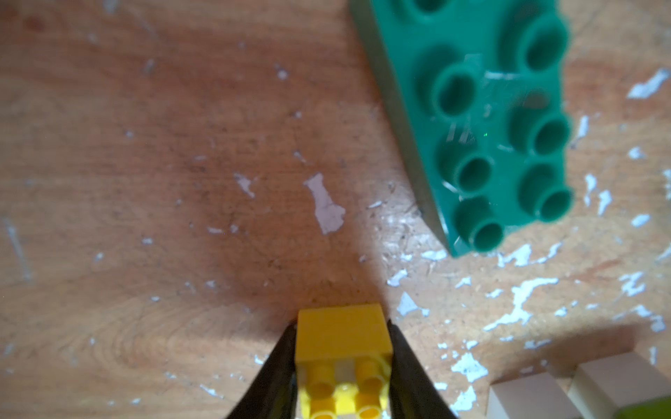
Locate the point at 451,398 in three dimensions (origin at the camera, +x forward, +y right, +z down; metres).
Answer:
(0.126, 0.060, 0.098)

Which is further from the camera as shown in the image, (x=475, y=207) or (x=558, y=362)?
(x=558, y=362)

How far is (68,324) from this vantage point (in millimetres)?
83

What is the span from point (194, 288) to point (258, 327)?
0.090ft

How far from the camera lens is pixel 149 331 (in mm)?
88

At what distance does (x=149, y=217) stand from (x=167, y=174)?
15 mm

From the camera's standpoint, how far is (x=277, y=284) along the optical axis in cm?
8.5

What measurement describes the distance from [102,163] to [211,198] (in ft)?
0.091

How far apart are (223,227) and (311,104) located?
1.75 inches

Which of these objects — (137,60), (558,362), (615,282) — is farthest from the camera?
(558,362)

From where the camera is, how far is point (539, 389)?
4.69 inches

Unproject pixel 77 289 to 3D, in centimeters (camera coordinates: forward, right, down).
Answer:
(7.8, -8.7, 2.7)

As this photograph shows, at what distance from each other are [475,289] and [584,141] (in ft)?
0.196

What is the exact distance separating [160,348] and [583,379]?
0.671 ft

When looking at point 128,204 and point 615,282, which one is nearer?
point 128,204

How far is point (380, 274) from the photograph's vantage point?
0.087 meters

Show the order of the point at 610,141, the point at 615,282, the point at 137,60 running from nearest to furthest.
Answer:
the point at 137,60 → the point at 610,141 → the point at 615,282

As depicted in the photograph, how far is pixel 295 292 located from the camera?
0.087 metres

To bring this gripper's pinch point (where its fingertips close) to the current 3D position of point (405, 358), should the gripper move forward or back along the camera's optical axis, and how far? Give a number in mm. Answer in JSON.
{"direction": "back", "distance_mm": 20}

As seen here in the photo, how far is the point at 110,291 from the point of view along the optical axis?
79mm

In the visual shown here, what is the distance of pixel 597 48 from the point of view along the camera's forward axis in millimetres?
64

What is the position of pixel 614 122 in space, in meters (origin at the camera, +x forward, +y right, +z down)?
(0.073, 0.085, -0.024)

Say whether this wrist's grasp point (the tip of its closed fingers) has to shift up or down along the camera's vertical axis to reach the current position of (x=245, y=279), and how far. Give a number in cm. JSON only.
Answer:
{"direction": "up", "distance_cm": 2.6}

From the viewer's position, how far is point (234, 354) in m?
0.097

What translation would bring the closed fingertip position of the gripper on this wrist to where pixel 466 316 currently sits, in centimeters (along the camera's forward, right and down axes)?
(0.6, 5.5, -0.5)

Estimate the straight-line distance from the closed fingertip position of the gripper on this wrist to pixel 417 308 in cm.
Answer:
3.3

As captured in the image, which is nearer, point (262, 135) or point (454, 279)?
point (262, 135)
